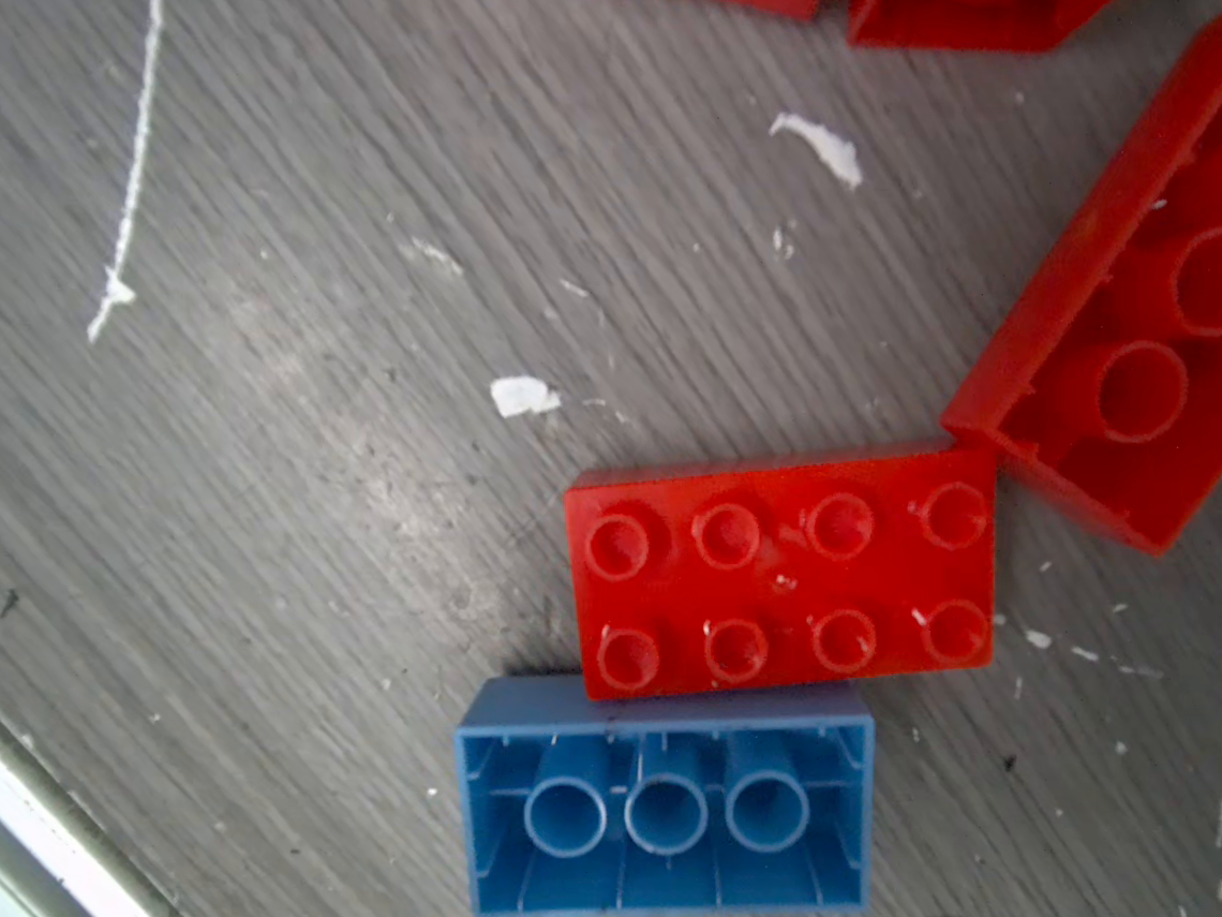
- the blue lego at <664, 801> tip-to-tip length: 6.3 centimeters
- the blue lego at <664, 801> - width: 3.3 centimeters
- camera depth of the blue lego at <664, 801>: 11.6 centimeters
